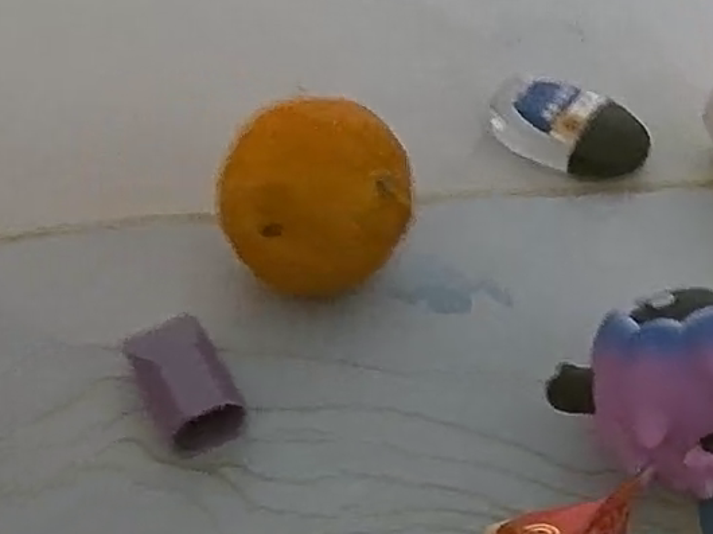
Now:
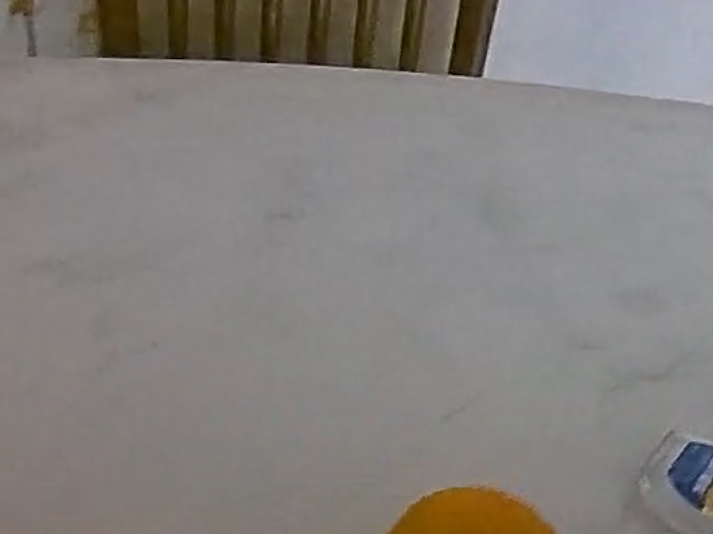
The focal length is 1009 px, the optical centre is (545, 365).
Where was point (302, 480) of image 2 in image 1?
[160, 152]
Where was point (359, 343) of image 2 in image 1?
[215, 40]
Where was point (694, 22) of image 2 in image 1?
out of view
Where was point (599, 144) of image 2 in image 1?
out of view
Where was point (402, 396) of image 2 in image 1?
[256, 75]
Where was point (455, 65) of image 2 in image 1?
out of view
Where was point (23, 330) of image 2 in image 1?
out of view
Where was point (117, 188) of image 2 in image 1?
out of view
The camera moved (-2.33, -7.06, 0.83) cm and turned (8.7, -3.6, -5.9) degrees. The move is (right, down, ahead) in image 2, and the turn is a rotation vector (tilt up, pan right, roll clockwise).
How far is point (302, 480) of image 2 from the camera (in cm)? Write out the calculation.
Match in image 1: (160, 152)
Lens distortion: too large to triangulate
Depth by eye: about 31.5 cm
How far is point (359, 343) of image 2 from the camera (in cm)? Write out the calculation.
Match in image 1: (215, 40)
Lens distortion: too large to triangulate
Depth by eye: about 36.6 cm
